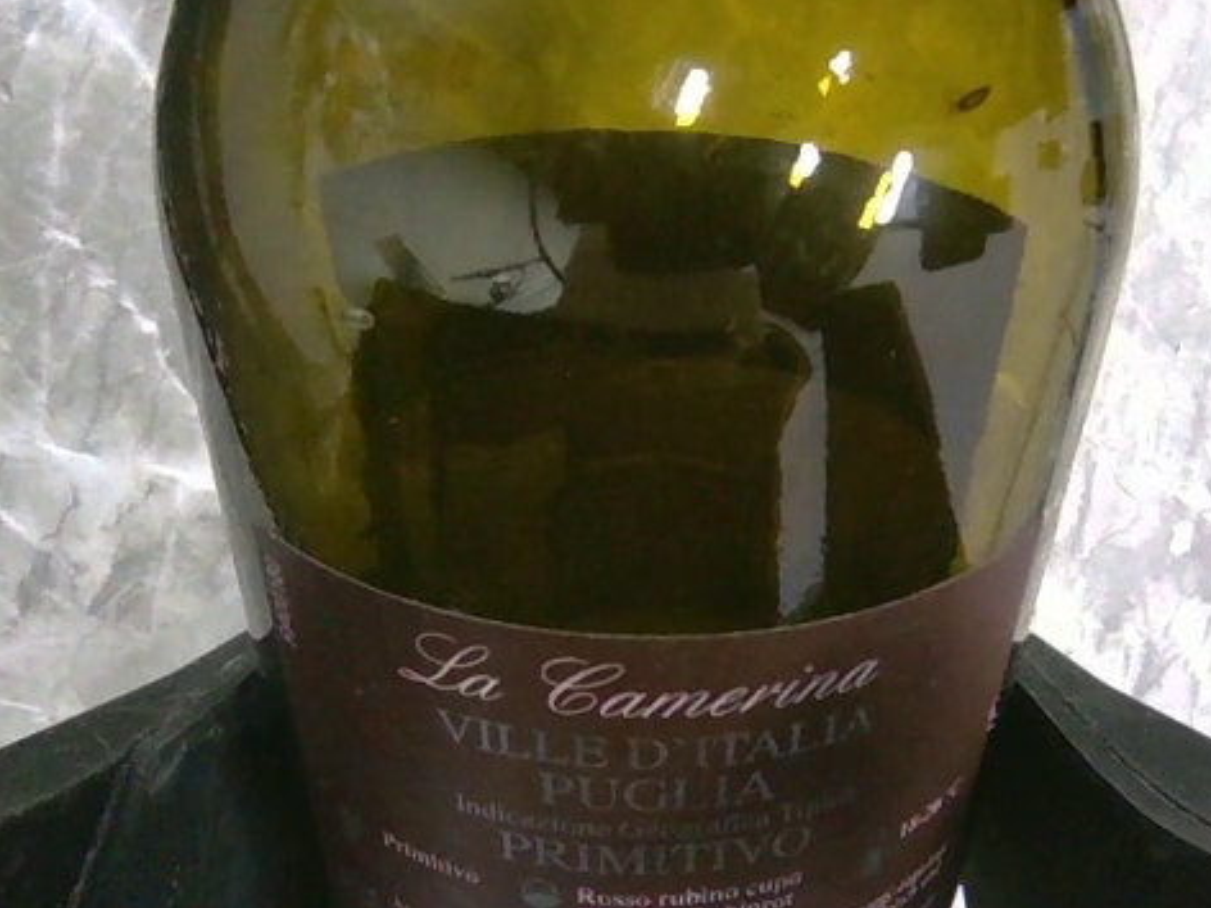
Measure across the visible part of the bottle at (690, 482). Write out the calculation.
True span ~ 6.2 cm
Edge pixels: (221, 482), (1060, 482)
Span in pixels = 1060 - 221 = 839 px
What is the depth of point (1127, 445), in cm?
25.1
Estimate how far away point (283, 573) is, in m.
0.078
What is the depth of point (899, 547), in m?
0.072
